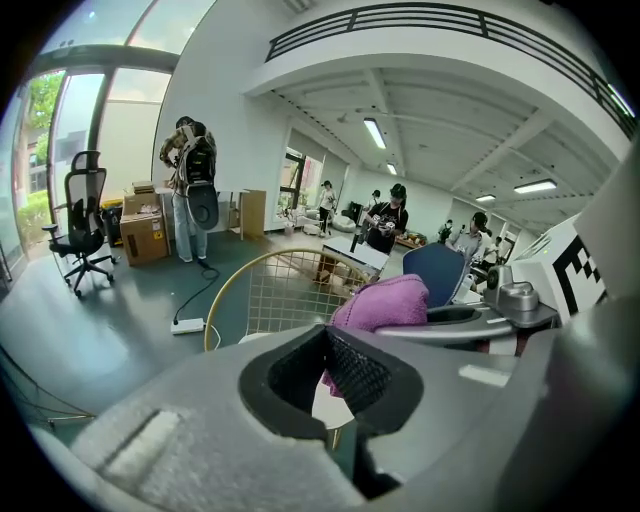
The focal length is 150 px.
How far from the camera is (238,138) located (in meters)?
1.95

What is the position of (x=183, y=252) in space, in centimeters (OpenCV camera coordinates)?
(-147.3, -0.3, 127.2)

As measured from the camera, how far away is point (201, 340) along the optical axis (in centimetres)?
70.6

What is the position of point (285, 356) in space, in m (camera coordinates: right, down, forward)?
(-0.018, 0.052, 0.065)

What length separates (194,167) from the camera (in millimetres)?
977

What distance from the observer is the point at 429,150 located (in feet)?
8.71

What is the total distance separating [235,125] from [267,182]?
1.24 m

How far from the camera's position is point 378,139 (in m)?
2.44

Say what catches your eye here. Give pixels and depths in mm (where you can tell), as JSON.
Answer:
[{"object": "chair", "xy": [275, 290]}, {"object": "cloth", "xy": [385, 303], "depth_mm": 128}]

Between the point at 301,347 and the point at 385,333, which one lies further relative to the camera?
the point at 385,333

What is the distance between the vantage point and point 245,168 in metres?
2.32

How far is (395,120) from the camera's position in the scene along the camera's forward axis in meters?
2.04

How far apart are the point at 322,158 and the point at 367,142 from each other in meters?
1.40

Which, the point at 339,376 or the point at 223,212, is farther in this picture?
the point at 223,212

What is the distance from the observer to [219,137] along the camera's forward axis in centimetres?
170.6

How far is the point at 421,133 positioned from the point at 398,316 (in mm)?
3628

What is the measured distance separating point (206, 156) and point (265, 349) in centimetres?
165.6

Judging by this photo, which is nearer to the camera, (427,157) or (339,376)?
(339,376)
